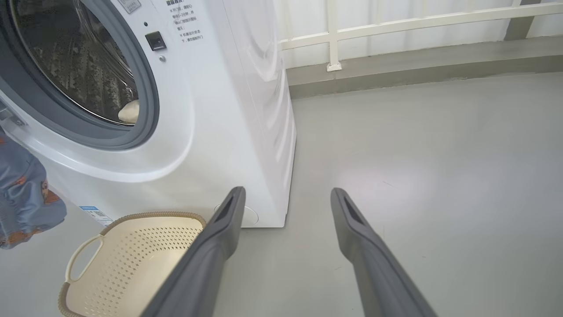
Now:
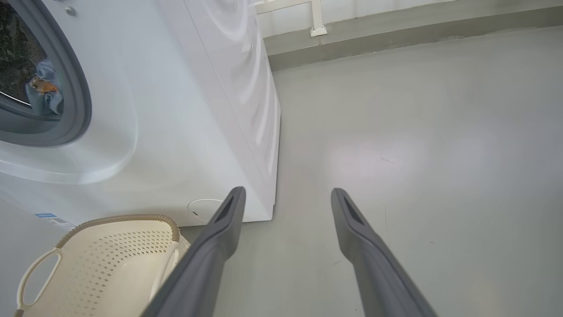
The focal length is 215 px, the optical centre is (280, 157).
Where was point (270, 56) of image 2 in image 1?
[290, 86]
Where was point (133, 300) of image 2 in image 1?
[157, 289]
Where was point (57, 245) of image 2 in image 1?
[101, 233]
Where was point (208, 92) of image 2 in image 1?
[248, 119]
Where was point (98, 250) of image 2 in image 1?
[132, 241]
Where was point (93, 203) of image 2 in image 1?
[136, 199]
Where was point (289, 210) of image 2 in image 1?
[299, 221]
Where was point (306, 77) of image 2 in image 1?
[321, 106]
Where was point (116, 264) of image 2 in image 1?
[144, 256]
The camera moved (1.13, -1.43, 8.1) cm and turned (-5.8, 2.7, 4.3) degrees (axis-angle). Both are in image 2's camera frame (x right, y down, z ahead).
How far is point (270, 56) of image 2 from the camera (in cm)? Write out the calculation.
Match in image 1: (290, 86)
Lens distortion: small
Without the rotation = (290, 86) rotated by (5.8, -2.7, -4.3) degrees = (274, 61)
Shift in y = 61 - 56 = 5 px, too small to triangulate
Depth by eye: about 90.2 cm
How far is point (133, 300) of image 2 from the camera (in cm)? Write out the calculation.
Match in image 1: (157, 289)
Lens distortion: too large to triangulate
Depth by eye: about 42.3 cm
